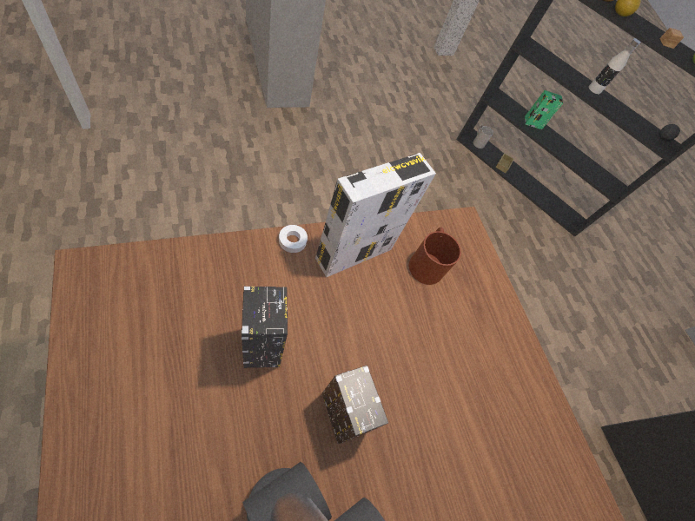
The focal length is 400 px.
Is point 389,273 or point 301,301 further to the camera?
point 389,273

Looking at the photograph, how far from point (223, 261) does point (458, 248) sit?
525 mm

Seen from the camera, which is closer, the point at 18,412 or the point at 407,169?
the point at 407,169

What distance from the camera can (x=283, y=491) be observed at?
0.557 meters

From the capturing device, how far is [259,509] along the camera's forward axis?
1.775ft

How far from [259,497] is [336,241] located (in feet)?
1.464

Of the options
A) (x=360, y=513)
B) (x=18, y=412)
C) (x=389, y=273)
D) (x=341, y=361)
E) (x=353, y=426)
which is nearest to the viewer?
(x=360, y=513)

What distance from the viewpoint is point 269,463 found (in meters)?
0.714

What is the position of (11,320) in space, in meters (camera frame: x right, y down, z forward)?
(-1.167, 0.210, 1.398)

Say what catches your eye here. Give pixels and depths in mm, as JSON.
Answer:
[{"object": "box", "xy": [354, 405], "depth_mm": 646}]

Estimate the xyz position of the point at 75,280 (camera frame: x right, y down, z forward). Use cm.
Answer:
(-54.0, 3.9, 79.8)

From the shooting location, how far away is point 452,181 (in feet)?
7.116

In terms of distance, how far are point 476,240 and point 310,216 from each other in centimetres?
96.9

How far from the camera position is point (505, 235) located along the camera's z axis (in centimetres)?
205.7

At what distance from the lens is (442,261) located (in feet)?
3.231

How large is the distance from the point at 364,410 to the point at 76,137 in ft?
6.187

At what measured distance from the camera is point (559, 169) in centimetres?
239.8

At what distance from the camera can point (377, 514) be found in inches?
19.22
